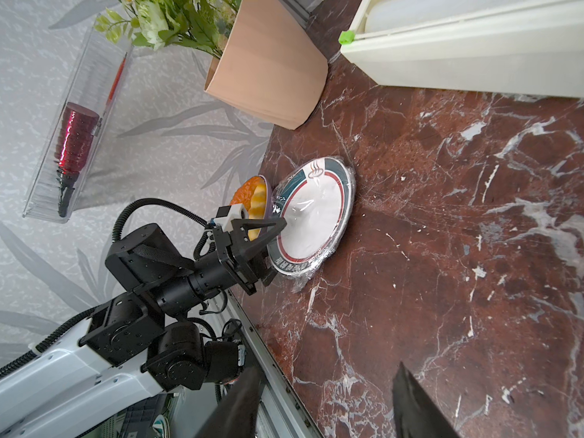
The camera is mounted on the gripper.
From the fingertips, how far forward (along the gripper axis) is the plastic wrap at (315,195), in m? 0.344 m.
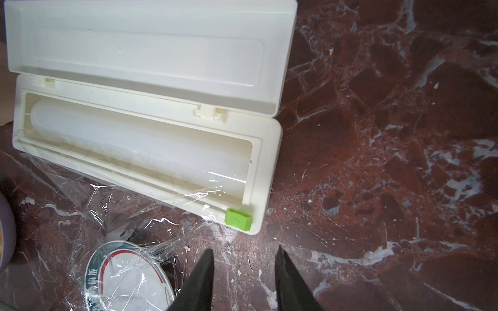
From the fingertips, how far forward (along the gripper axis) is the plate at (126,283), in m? 0.104 m.
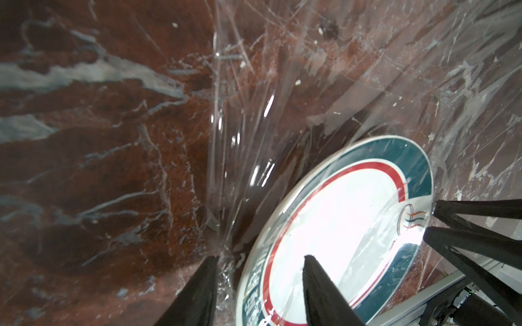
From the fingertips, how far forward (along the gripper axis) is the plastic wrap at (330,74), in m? 0.049 m.
